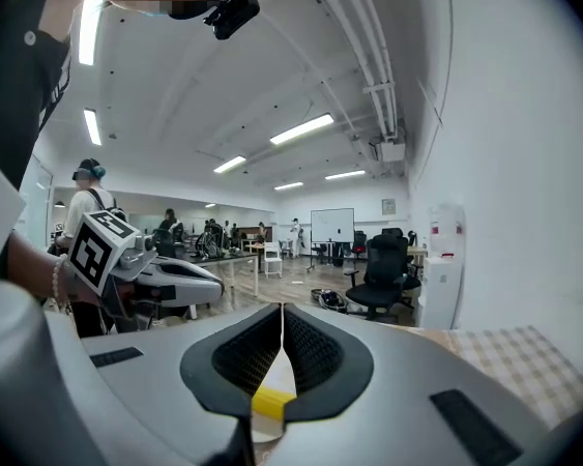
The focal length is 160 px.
**Question:** Looking at this photo, is the point at [287, 100] farther from the camera than the point at [325, 164]? (yes/no)
**Answer:** no

**Question:** Of the point at [202, 87] and the point at [349, 179], which lies nearer to the camera? Tell me briefly.
**Answer:** Going with the point at [202, 87].

**Question:** Distance of the point at [310, 269] from camera < 2 m? (yes/no)
**Answer:** no

**Question:** Let me know the depth of the point at [350, 169]. Tell me briefly.
**Answer:** It's about 4.7 m away.

**Question:** how far away is the point at [352, 107] from the camera in this shot
Tell me briefly.
**Answer:** Depth: 2.4 m.

**Question:** How far are the point at [287, 100] and the point at [352, 107] from each other? Tell me briefly.
**Answer:** About 1.3 m, straight-line.

